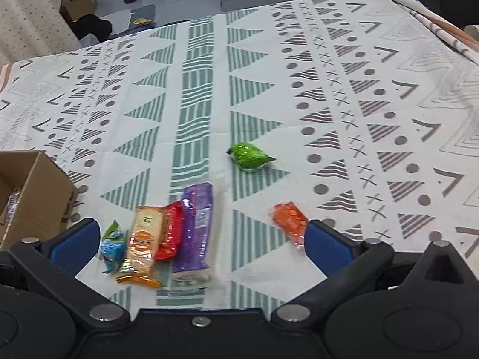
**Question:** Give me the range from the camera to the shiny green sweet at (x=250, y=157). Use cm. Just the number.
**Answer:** 38

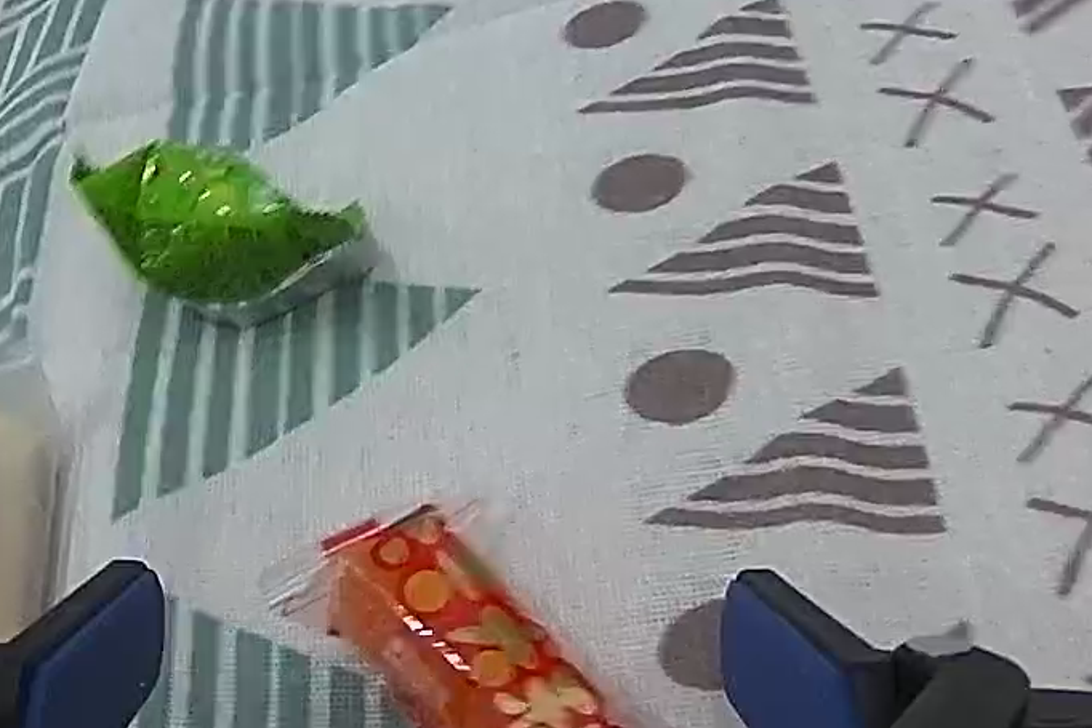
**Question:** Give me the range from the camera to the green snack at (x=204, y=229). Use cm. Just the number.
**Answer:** 22

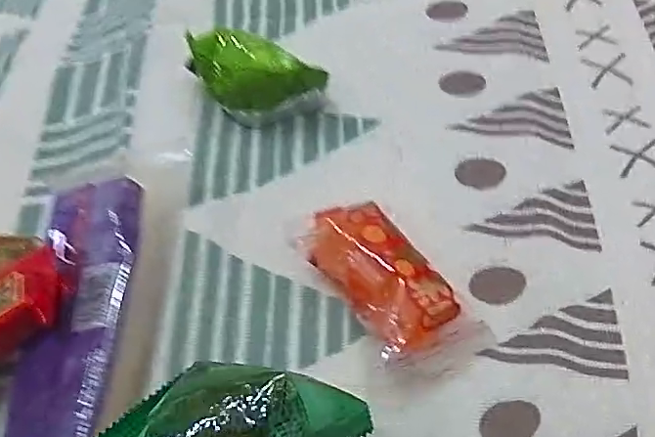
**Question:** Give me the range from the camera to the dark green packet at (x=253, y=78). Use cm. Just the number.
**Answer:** 27

